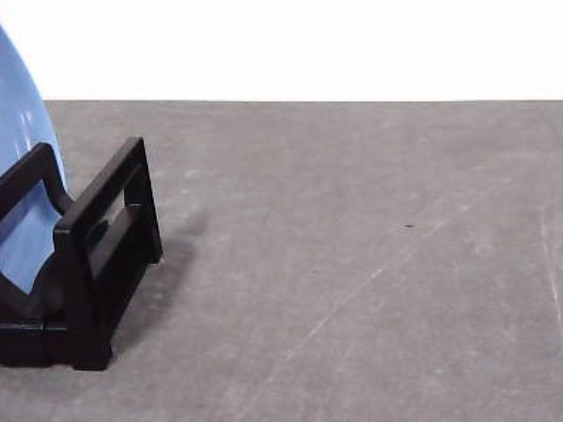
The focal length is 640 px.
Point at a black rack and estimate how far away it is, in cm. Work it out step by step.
Position in the image: (64, 321)
Opposite edges: (11, 168), (11, 365)
Size in pixels = 365 - 168 = 197 px
Actual size: about 10.1 cm
Distance from the camera = focal length * actual size / size in pixels = 640 * 10.1 / 197 = 32.8 cm
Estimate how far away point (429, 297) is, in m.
0.372
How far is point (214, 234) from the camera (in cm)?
43.6
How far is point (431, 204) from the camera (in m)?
0.477
